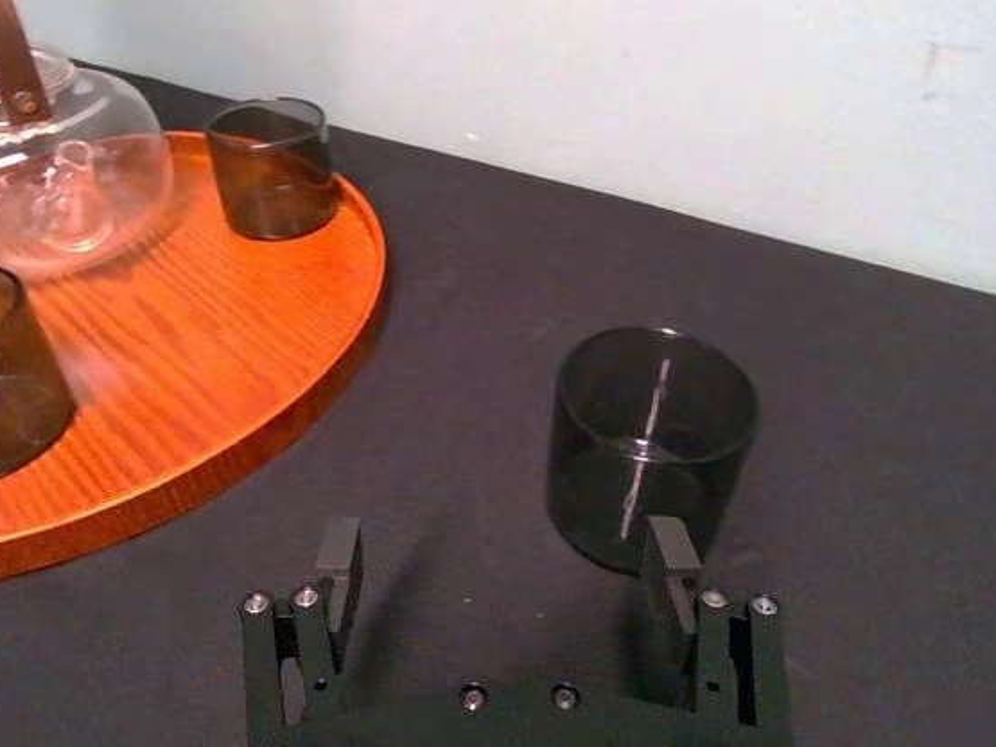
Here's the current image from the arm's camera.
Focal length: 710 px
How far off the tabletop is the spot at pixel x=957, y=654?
0.0 cm
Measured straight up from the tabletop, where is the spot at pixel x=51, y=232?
3.8 cm
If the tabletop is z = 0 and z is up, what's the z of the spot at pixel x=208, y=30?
4.9 cm
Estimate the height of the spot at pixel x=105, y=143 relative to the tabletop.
6.7 cm
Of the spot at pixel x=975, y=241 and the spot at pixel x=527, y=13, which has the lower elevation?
The spot at pixel x=975, y=241
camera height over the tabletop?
21.5 cm
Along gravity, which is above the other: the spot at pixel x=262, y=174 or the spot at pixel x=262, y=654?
The spot at pixel x=262, y=654
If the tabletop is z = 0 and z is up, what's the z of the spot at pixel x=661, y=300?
0.0 cm
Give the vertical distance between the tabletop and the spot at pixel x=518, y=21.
9.3 cm
